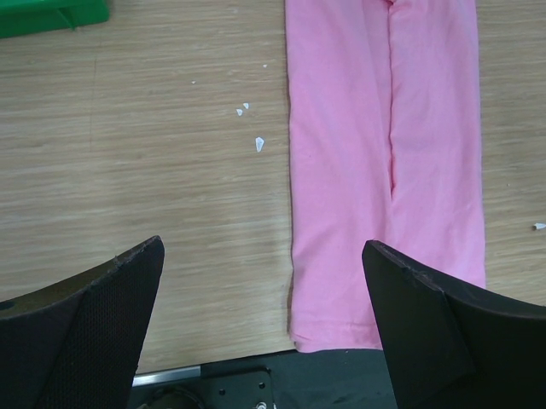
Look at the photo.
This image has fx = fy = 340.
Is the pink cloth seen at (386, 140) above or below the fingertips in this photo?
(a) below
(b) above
(b)
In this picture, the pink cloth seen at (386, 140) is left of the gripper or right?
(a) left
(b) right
(b)
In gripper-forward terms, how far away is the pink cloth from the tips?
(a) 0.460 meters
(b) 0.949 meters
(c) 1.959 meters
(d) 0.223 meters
(d)
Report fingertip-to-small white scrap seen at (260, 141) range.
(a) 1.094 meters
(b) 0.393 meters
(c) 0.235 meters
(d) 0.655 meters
(c)
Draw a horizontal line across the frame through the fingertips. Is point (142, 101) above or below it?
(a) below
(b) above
(b)
